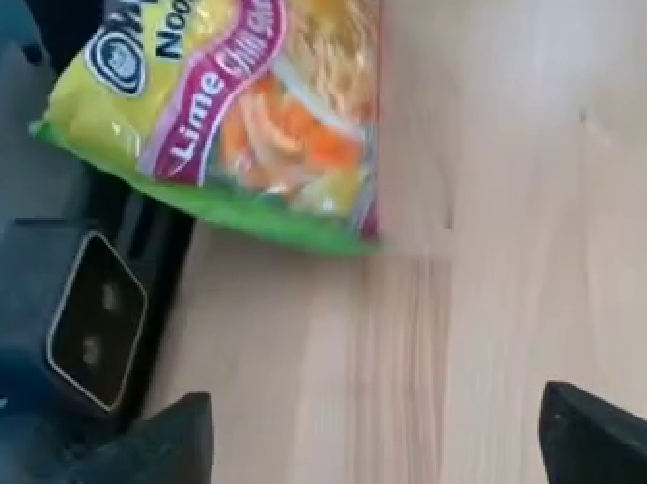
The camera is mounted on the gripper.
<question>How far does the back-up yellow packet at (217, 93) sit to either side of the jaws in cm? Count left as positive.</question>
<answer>+4</answer>
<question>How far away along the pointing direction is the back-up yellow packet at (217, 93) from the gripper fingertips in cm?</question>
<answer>11</answer>
